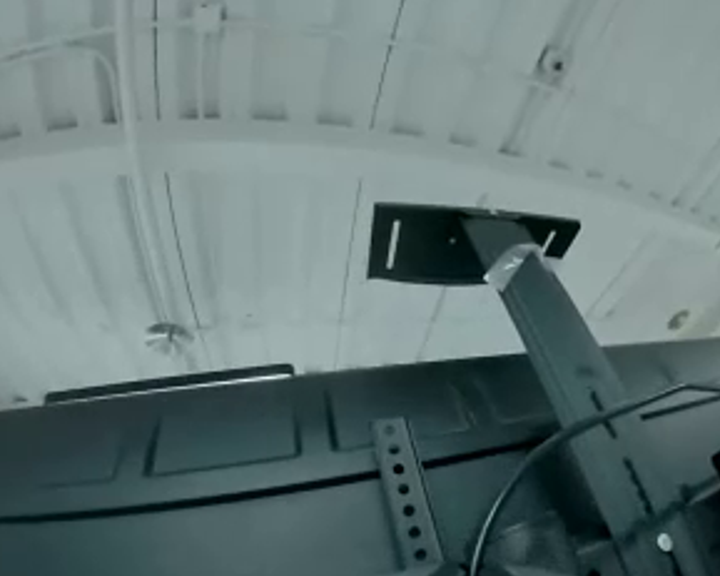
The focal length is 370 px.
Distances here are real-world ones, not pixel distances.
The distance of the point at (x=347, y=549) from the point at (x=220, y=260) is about 164.9 cm.
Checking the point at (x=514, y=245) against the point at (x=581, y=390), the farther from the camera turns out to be the point at (x=514, y=245).
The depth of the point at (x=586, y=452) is 19.6 cm.
